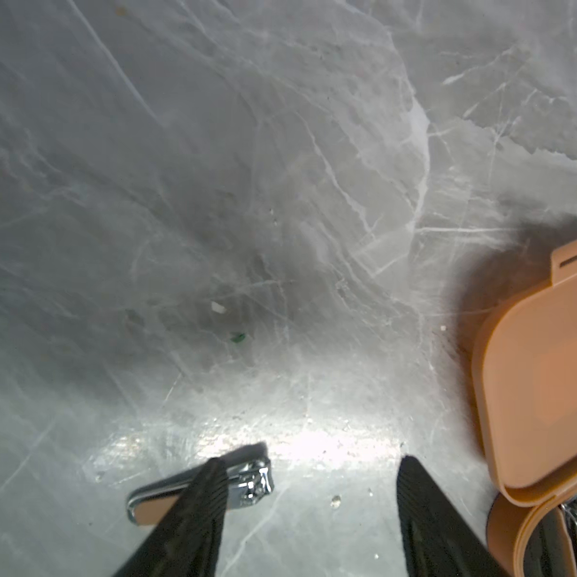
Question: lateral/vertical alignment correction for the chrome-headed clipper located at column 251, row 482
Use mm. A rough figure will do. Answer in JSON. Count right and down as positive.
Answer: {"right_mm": -29, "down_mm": 45}

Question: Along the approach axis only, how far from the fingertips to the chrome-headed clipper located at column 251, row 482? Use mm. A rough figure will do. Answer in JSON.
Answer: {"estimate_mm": 28}

